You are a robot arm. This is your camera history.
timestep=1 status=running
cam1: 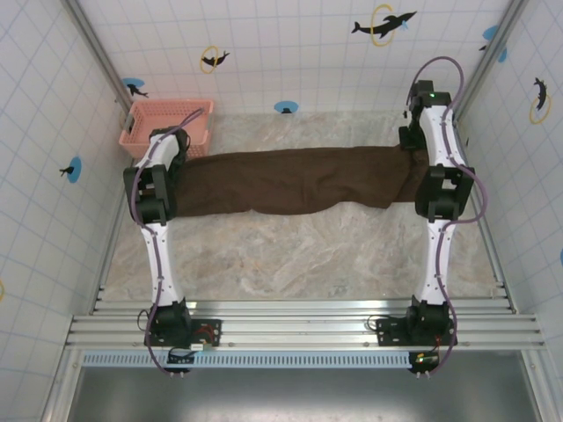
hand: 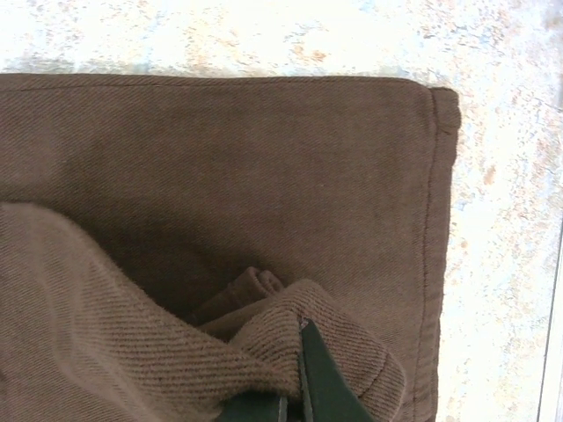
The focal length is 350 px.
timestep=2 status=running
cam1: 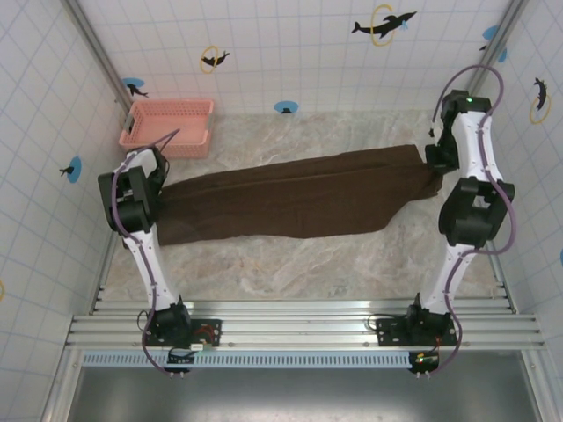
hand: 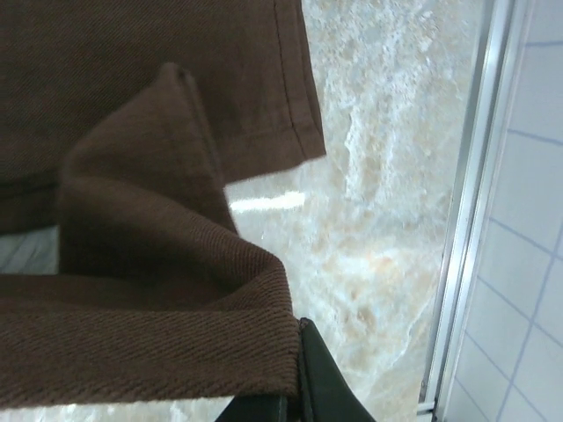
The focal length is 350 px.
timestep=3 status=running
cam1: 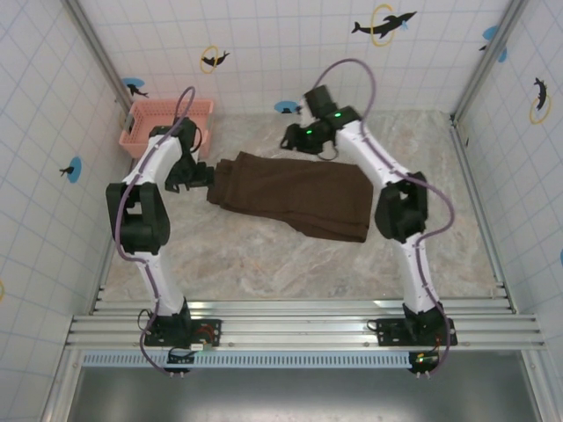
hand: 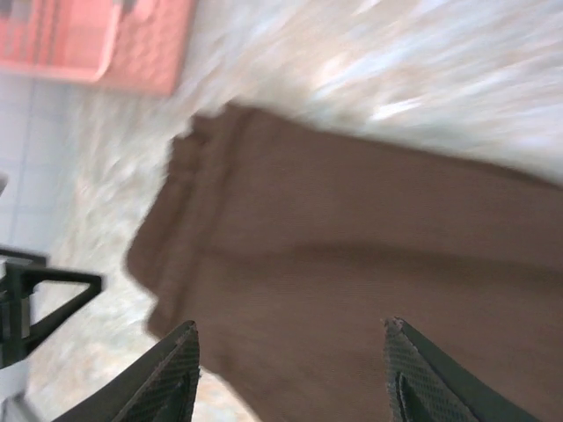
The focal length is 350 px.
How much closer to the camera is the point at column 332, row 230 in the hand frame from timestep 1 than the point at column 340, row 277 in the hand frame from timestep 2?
8 cm
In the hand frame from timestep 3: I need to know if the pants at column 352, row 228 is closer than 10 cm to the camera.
no
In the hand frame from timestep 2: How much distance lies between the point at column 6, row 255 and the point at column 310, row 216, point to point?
20 cm
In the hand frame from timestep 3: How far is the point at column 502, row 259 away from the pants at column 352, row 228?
9 cm
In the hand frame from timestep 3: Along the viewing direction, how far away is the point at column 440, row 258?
21 cm
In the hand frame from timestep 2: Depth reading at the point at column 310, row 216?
24 cm
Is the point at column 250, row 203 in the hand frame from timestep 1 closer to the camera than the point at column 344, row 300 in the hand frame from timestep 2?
yes
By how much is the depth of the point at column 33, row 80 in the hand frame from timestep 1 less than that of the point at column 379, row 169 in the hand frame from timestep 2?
9 cm
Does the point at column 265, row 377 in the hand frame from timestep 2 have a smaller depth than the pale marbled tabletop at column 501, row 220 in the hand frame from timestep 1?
yes
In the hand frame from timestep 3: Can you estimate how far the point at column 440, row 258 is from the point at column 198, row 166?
22 cm
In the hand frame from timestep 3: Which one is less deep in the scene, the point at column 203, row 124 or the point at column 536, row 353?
the point at column 536, row 353
